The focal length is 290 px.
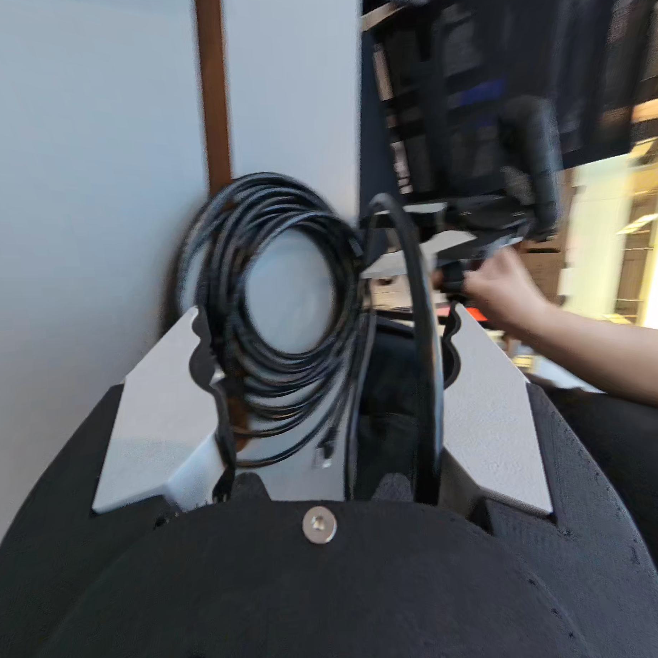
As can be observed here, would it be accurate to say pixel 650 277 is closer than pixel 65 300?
No

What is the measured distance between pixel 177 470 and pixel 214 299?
138mm

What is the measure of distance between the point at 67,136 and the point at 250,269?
105mm

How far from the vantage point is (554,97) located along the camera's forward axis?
2.229 feet

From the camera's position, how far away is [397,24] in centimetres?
68.3

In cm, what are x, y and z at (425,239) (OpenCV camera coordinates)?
(10.9, -10.3, 32.3)

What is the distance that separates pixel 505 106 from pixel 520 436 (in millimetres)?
269

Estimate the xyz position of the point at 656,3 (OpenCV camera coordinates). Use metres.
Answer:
(0.636, -0.632, 0.547)

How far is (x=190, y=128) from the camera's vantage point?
0.166 metres

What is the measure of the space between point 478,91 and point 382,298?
889 mm

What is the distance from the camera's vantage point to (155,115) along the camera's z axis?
15.1 centimetres

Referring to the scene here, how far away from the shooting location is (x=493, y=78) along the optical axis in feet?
2.250

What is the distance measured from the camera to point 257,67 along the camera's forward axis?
0.196 meters

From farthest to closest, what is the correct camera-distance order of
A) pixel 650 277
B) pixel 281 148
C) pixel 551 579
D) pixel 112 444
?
pixel 650 277
pixel 281 148
pixel 112 444
pixel 551 579

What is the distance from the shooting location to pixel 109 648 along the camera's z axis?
0.039m

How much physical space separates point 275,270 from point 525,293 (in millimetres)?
249

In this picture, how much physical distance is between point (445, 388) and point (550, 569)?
4.4 centimetres

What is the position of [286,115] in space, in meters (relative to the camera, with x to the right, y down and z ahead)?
(-0.033, -0.167, 0.221)

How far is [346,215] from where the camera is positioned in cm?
30.1

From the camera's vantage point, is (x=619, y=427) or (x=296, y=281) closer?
(x=296, y=281)

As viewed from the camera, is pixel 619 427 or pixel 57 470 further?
pixel 619 427

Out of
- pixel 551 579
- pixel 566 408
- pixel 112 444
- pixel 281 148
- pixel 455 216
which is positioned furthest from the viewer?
pixel 566 408

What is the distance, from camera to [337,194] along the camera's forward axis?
28.5cm
